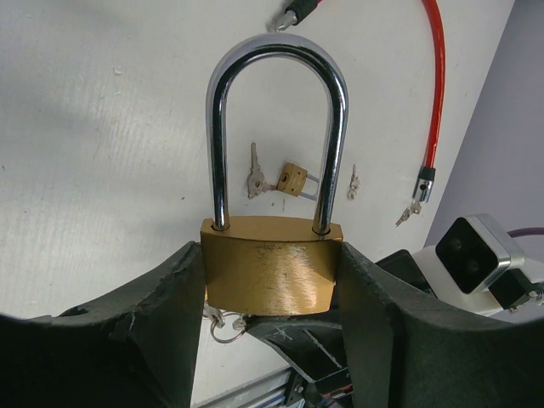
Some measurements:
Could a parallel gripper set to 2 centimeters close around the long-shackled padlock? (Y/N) N
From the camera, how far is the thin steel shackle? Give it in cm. roughly 9.4 centimeters
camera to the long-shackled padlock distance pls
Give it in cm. roughly 13.3 centimeters
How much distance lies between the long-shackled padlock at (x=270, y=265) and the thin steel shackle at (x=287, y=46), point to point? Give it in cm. roughly 7.9 centimeters
